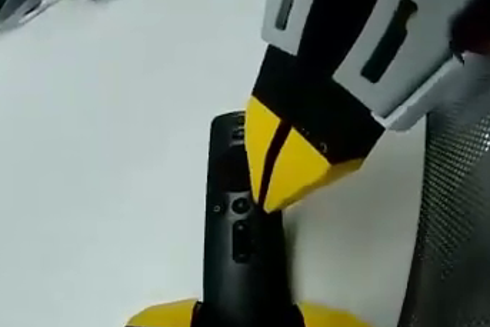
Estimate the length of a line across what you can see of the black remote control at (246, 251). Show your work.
Physical size: about 3.7 cm
Edge pixels: (205, 251), (285, 251)
Size in pixels = 285 - 205 = 80 px
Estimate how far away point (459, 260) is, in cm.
11.4
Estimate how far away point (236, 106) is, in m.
0.210
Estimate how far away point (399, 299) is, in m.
0.118
